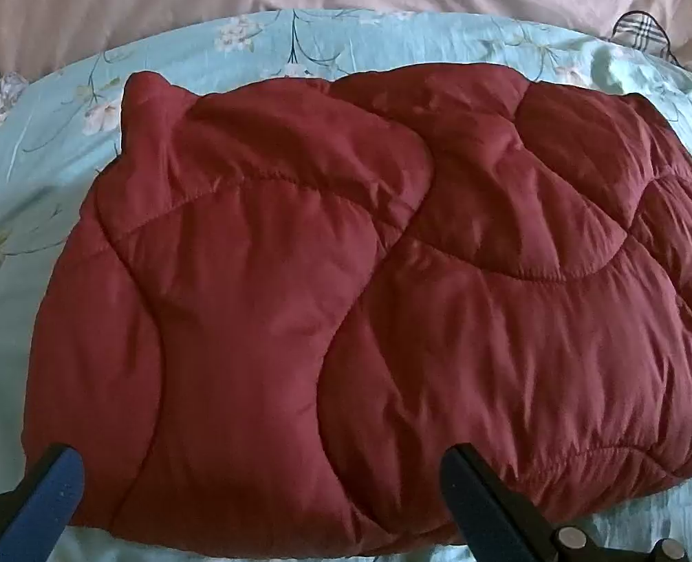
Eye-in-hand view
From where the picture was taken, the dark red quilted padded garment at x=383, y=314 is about 17.0 centimeters away.
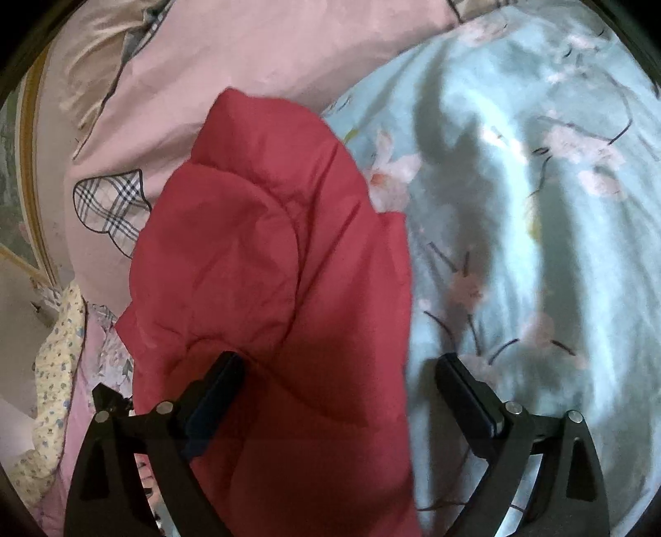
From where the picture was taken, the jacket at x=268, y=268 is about 11.6 centimeters away.
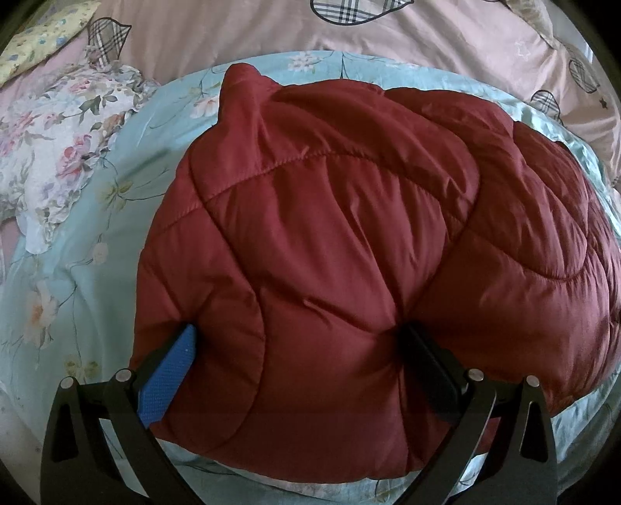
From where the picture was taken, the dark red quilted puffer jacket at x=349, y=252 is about 10.2 centimeters away.
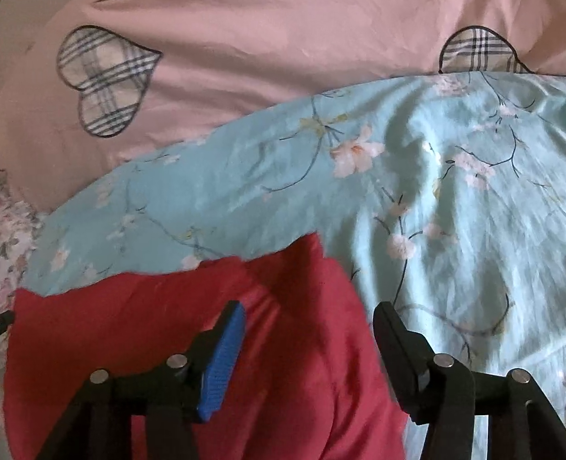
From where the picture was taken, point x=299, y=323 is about 14.1 centimeters away.
